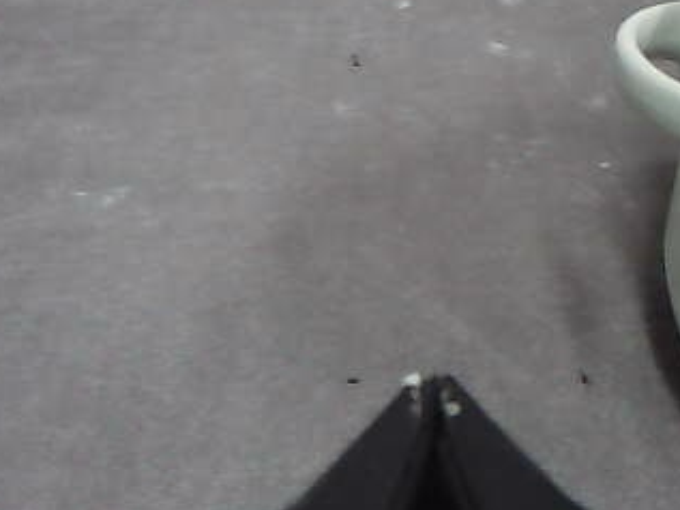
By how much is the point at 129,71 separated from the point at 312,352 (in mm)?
251

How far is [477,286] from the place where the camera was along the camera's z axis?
13.71 inches

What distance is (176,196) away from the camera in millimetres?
413

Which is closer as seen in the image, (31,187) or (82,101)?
(31,187)

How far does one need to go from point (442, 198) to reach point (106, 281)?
135 millimetres

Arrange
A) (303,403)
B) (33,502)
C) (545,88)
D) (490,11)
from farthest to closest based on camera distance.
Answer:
1. (490,11)
2. (545,88)
3. (303,403)
4. (33,502)

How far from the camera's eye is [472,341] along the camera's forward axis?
32.5 cm

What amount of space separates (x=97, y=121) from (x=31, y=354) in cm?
16.9

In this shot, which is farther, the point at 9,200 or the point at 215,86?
the point at 215,86

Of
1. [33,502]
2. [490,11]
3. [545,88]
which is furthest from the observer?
[490,11]

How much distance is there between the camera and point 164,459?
0.965ft

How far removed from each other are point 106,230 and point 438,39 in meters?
0.22

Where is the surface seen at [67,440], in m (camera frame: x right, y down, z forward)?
(-0.081, 0.055, 0.304)

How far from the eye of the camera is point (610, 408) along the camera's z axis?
0.967 ft

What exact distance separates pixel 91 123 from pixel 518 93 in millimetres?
205

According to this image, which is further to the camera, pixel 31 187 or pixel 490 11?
pixel 490 11

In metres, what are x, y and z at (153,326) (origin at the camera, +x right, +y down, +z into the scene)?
(-0.064, 0.025, 0.344)

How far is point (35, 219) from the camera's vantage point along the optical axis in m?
0.41

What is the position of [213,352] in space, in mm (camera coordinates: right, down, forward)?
(-42, 32, 331)

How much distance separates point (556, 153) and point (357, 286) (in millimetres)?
124

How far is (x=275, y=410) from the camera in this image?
0.31 m

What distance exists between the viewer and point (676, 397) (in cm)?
29.6

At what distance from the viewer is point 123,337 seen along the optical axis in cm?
34.1
